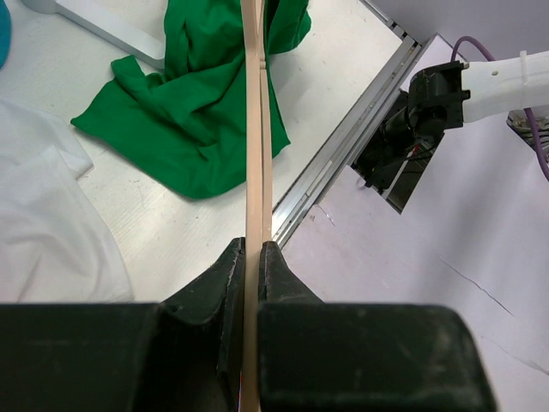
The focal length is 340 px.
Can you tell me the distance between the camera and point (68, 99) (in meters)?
0.417

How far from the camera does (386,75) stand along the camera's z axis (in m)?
0.619

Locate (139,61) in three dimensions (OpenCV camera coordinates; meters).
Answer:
(-0.178, -0.204, 0.461)

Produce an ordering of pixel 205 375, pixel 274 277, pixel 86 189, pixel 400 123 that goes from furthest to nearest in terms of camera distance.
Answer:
pixel 400 123, pixel 86 189, pixel 274 277, pixel 205 375

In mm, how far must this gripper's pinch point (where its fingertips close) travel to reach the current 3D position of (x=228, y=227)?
299

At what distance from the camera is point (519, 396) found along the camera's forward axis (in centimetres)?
53.4

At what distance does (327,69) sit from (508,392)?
0.601 meters

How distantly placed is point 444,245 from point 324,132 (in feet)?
0.910

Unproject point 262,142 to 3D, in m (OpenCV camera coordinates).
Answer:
(-0.003, -0.033, 0.167)

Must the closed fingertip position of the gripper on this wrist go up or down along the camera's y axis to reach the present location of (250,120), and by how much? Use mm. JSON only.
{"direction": "up", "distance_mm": 61}

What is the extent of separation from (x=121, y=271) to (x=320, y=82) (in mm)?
418

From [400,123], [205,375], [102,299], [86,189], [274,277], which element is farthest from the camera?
[400,123]

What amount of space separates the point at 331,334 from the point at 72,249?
1.327 ft

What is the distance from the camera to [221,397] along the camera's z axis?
79 mm

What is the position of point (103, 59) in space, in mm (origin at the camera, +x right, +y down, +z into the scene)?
(-220, -199, 445)

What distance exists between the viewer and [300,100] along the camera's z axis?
21.08 inches

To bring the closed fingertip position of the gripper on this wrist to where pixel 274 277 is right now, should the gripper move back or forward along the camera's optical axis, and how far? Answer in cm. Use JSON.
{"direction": "back", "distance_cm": 5.2}

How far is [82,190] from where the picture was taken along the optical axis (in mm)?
396

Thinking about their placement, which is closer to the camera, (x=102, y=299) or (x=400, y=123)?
(x=102, y=299)

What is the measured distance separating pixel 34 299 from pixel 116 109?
0.786ft

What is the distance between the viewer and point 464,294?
1.807 feet

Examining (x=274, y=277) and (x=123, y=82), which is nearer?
(x=274, y=277)

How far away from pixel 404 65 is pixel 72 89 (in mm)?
570

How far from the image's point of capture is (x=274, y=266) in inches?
4.23

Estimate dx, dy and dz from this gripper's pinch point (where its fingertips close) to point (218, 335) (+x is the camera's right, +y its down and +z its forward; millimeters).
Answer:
(-4, 8, -83)

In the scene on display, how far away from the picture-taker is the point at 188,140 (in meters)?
0.446
